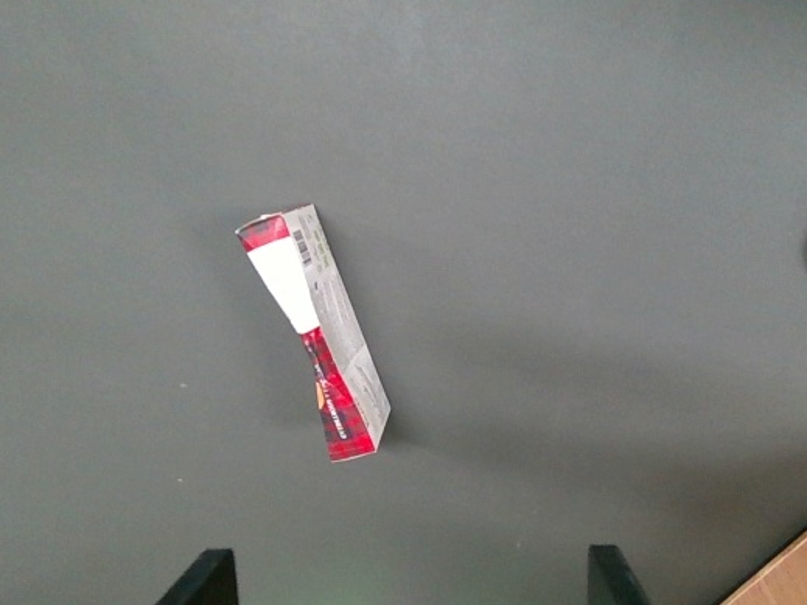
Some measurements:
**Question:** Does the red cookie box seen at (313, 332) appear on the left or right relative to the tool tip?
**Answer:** left

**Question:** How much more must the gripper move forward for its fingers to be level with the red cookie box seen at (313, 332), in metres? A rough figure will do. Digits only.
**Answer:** 0.33

